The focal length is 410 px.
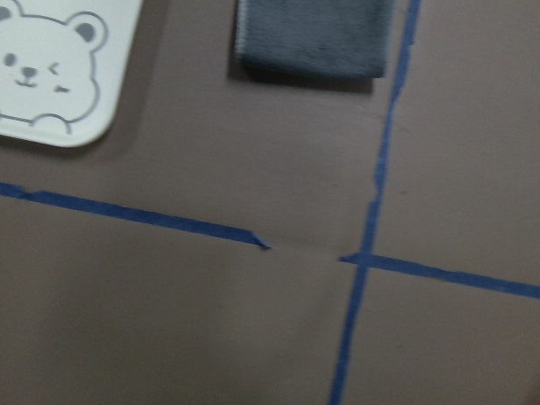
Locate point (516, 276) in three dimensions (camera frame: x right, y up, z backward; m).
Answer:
(0.197, -0.060, -0.329)

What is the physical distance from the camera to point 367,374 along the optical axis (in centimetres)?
31.7

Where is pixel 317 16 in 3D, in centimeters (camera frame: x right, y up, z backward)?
(3.7, 14.6, -31.9)

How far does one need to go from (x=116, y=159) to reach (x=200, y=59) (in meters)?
0.103

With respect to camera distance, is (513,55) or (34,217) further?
(513,55)

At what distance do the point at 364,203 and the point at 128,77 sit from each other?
0.694 feet

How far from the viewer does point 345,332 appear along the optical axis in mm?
319

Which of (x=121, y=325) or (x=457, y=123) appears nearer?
(x=121, y=325)

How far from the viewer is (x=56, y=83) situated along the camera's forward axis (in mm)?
318

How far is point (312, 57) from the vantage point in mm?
313

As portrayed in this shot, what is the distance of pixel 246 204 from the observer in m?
0.321

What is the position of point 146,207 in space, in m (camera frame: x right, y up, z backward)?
(-0.096, -0.004, -0.316)

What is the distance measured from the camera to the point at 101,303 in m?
0.310

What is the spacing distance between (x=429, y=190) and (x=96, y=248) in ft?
0.872

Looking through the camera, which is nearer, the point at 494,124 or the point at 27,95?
the point at 27,95

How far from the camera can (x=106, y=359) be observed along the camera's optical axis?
12.10 inches

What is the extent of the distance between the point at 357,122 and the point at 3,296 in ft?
0.994

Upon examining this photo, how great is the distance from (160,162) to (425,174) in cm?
21.1

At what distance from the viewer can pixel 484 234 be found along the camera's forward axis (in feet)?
1.082

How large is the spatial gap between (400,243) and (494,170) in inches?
3.88

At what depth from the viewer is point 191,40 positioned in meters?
0.327
